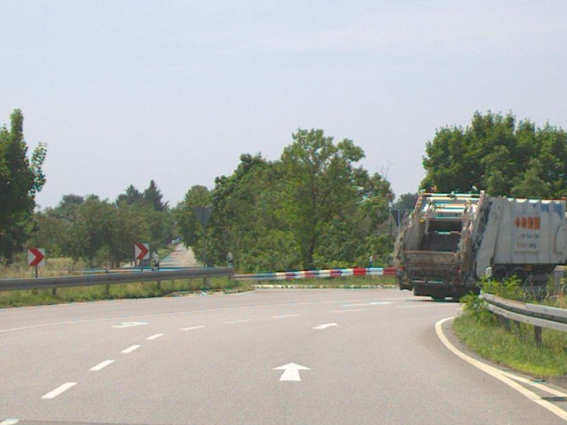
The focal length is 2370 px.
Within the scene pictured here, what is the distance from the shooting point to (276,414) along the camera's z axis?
2145cm

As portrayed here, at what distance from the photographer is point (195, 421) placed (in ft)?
67.0

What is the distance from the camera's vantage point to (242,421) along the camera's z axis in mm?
20241

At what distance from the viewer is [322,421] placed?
20382mm

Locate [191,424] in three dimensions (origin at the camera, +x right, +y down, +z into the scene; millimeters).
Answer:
(-770, 1771, 19807)

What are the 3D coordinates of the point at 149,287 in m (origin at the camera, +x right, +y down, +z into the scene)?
(-4.14, 2.30, 73.26)

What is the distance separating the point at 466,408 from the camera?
22.3 metres

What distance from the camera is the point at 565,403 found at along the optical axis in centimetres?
2331

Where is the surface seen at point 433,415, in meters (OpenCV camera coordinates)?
(1.35, 1.82, 21.23)

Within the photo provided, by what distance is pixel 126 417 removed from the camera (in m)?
20.5

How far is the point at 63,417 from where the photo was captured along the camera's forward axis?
801 inches

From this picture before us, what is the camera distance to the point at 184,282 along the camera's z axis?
76750 mm
